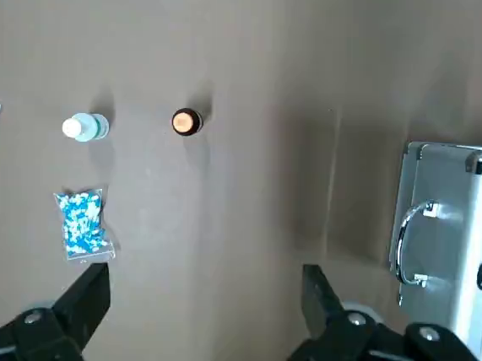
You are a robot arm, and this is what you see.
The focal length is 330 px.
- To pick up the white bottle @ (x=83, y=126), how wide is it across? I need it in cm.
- 4.5 centimeters
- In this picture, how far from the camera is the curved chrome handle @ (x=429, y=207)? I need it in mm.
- 415 millimeters
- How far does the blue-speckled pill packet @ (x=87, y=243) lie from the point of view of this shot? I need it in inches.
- 24.1 inches
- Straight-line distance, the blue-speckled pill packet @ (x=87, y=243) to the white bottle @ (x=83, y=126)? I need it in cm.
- 23.6 centimeters
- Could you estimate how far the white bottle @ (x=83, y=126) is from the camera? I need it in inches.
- 20.0 inches
